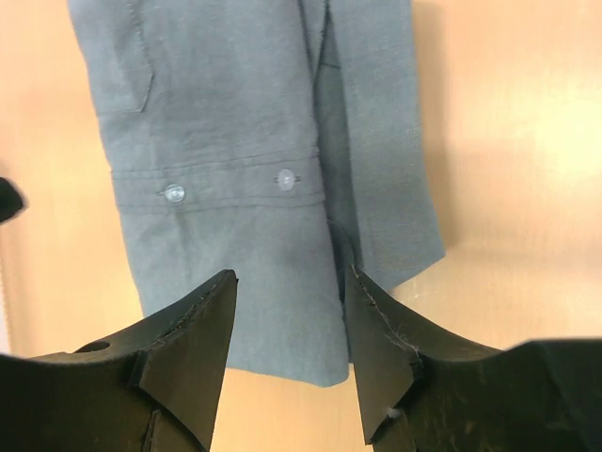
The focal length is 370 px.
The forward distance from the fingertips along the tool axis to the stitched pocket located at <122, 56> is 0.13 m.
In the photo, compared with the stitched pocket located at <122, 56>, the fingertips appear lower.
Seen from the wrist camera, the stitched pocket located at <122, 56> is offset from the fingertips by 0.10 m to the left.
